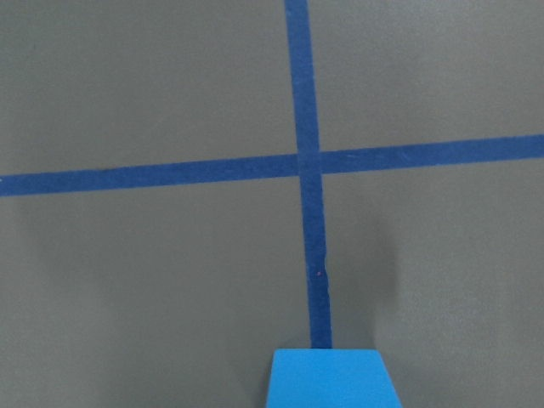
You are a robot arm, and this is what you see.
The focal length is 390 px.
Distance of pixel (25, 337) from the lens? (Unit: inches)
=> Estimated at 7.6 in.
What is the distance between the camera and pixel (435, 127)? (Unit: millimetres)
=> About 169 mm from the camera.
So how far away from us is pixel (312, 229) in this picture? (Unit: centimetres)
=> Somewhere near 17.7 cm.
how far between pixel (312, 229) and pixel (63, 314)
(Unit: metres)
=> Somewhere around 0.128 m.
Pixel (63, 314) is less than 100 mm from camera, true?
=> No.
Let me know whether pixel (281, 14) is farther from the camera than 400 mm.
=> No.
